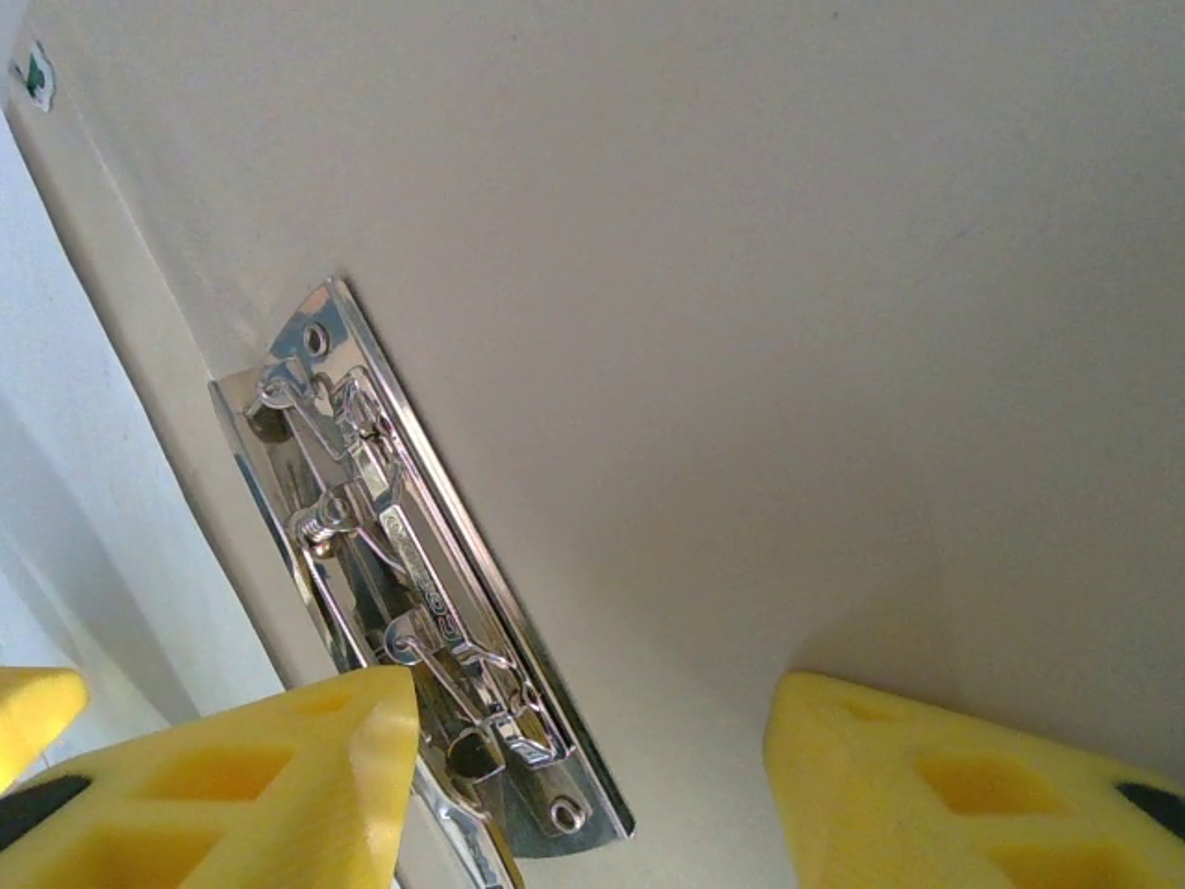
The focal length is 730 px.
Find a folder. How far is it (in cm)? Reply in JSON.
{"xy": [778, 278], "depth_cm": 8.0}
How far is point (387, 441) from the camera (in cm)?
12.1
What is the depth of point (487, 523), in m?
0.115
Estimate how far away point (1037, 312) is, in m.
0.067
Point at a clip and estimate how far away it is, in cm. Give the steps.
Location: (417, 593)
Edges: (272, 344), (547, 856)
Size in pixels = sqrt((547 - 272)^2 + (856 - 344)^2) = 581 px
Physical size ≈ 10.3 cm
Distance from the camera = focal length * physical size / size in pixels = 730 * 10.3 / 581 = 12.9 cm
